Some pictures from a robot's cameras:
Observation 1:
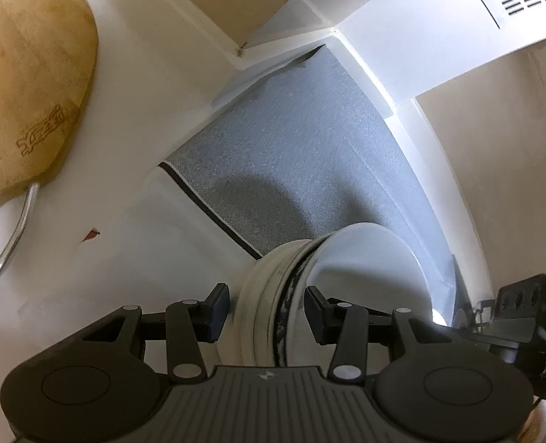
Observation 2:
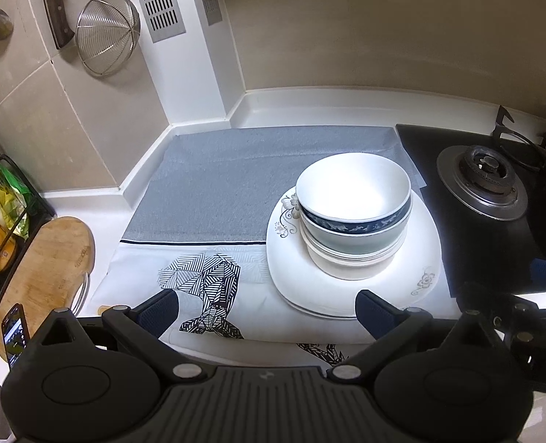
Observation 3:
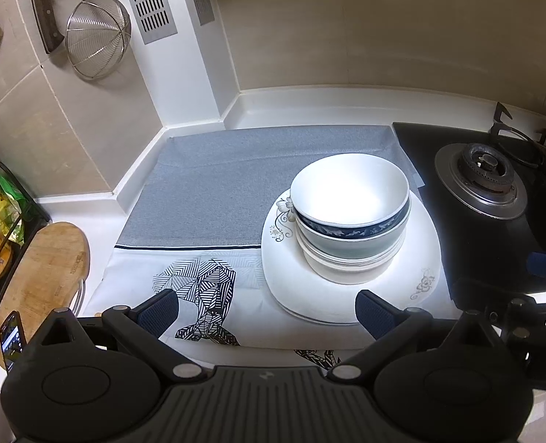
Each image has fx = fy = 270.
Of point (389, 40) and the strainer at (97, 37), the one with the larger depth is point (389, 40).
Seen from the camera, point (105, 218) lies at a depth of 49.2cm.
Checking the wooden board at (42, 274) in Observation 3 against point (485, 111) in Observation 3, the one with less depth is the wooden board at (42, 274) in Observation 3.
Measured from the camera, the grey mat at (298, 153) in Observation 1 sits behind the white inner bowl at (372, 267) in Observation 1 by 8.3cm.
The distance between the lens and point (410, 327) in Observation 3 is 8.3cm.
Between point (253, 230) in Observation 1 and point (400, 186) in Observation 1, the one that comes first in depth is point (253, 230) in Observation 1.
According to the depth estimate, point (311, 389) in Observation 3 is 5.7cm from the camera.
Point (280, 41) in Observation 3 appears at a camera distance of 55.2cm.
